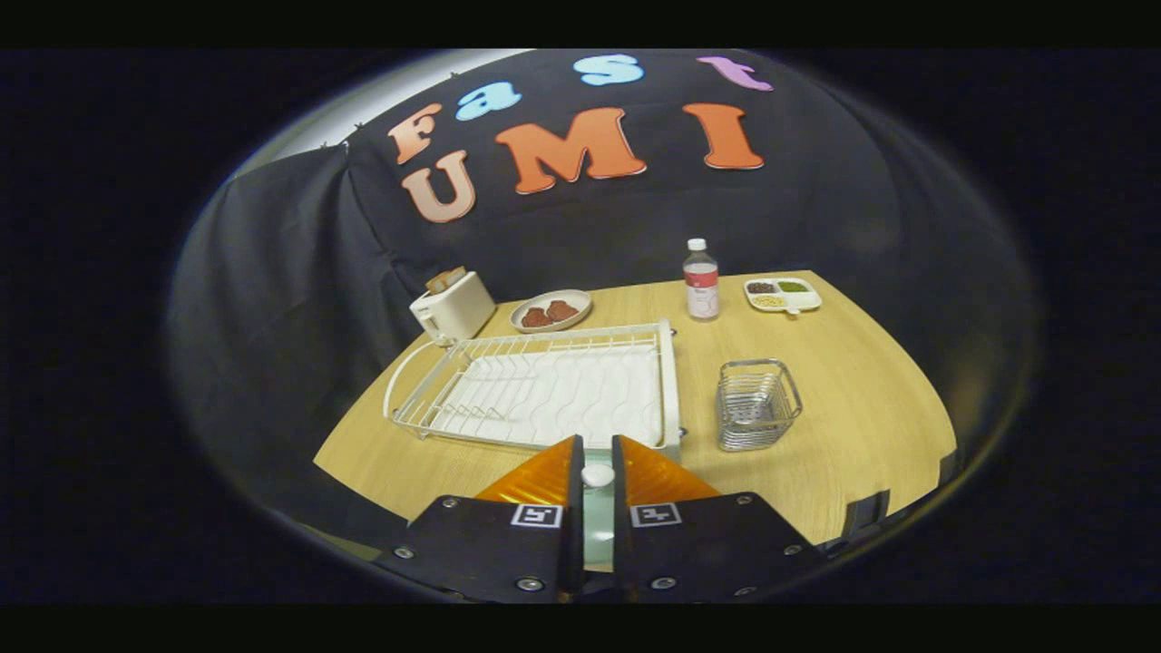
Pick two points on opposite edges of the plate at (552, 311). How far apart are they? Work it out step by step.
Real size ≈ 20.5 cm
Edge pixels: (509, 321), (591, 303)
Size in pixels = √((591 - 509)² + (321 - 303)²) = 84 px
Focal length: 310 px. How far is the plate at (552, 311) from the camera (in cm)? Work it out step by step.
Distance = focal length · real size / size in pixels = 310 · 20.5 / 84 = 75.7 cm
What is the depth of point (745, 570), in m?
0.047
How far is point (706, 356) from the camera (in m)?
0.467
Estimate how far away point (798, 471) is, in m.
0.246
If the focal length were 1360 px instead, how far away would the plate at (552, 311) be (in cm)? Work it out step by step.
Distance = focal length · real size / size in pixels = 1360 · 20.5 / 84 = 331.9 cm
